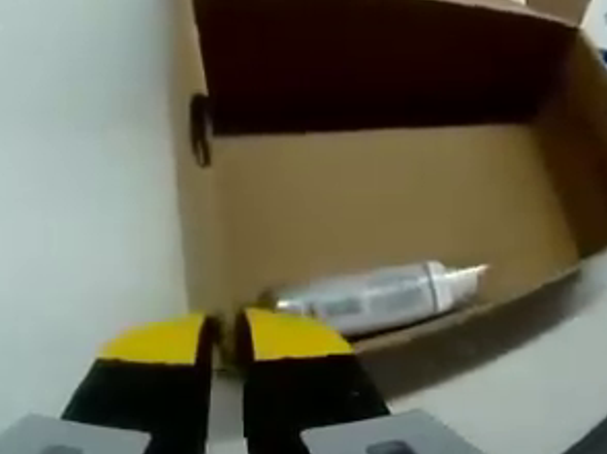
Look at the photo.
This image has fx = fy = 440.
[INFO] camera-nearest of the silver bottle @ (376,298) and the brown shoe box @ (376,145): silver bottle
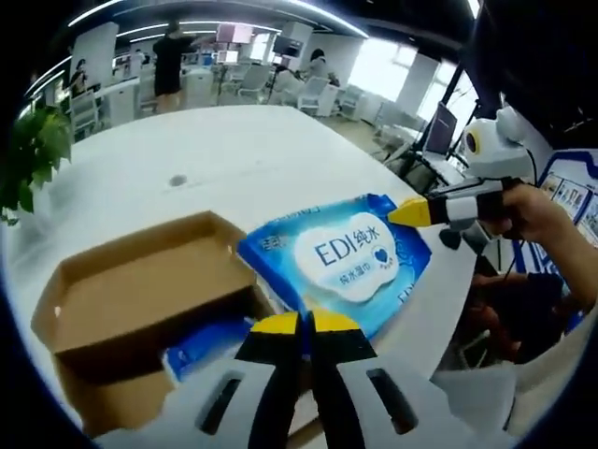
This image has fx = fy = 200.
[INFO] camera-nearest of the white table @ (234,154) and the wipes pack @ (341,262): wipes pack
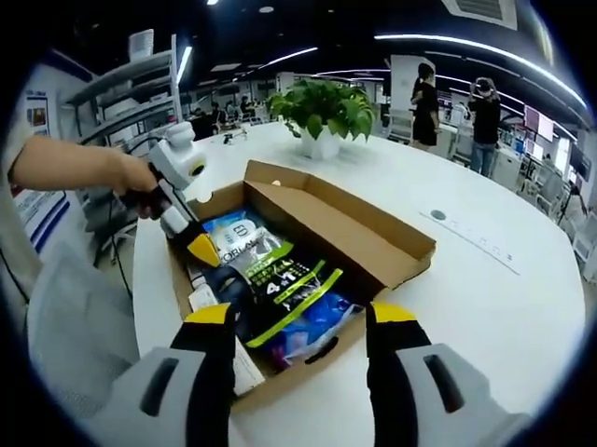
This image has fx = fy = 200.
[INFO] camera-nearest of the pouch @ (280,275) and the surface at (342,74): pouch @ (280,275)
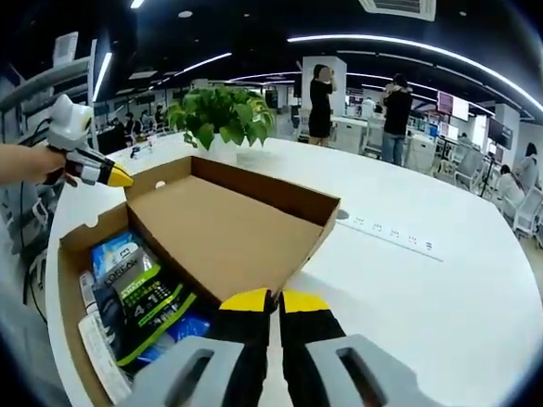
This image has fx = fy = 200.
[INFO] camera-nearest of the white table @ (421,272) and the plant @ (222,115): white table
